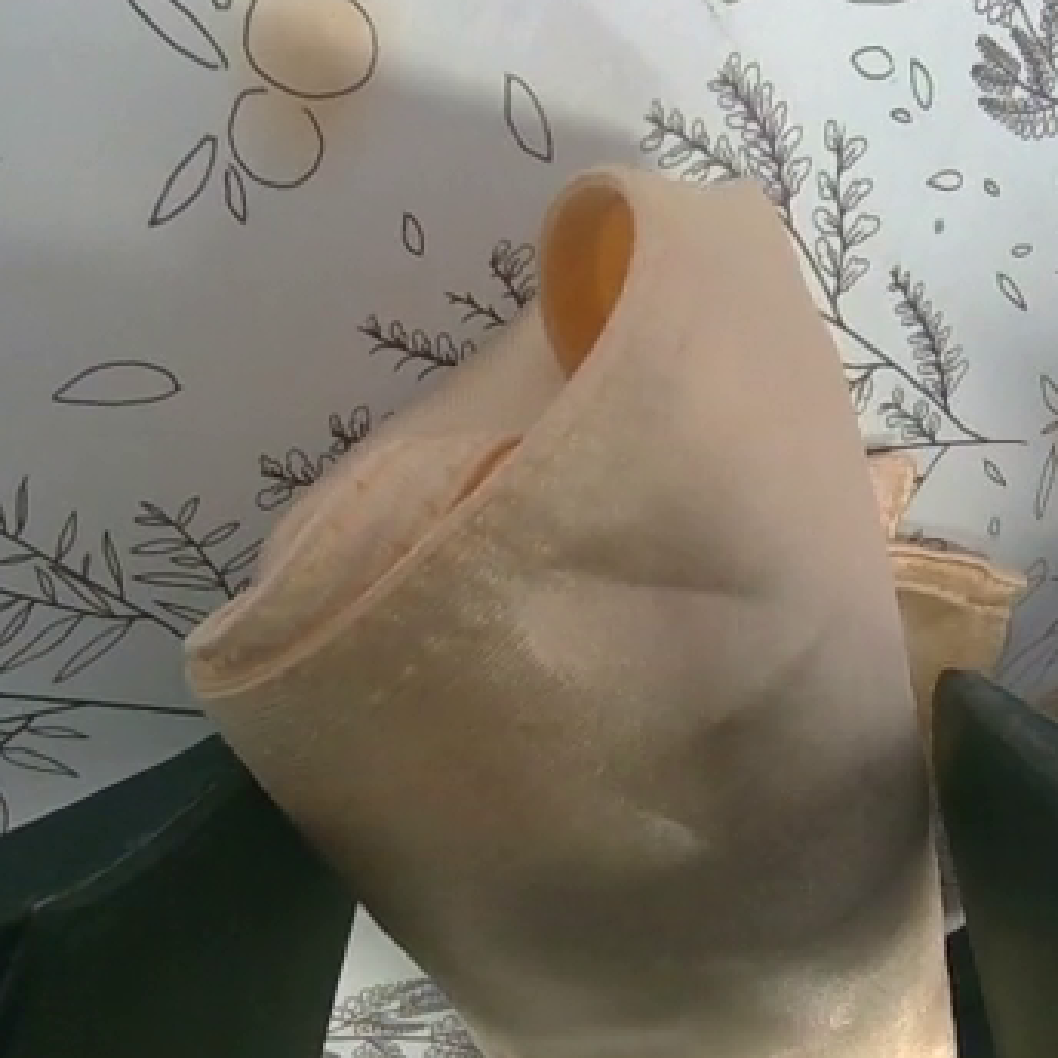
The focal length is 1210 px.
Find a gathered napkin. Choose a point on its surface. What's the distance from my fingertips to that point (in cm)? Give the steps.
Where the fingertips would meet: pixel (653, 695), depth ~ 14.9 cm
Gathered napkin: pixel (561, 659), depth ~ 10.5 cm
Forward = object depth - fingertip depth = 10.5 - 14.9 = -4.4 cm
Right of the fingertips ~ -0.8 cm
Down from the fingertips ~ -0.8 cm
Straight-line distance = sqrt(forward**2 + right**2 + down**2) = sqrt((-4.4)**2 + (-0.8)**2 + (-0.8)**2) = 4.5 cm
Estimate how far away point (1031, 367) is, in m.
0.189
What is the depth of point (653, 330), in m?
0.102
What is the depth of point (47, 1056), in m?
0.071
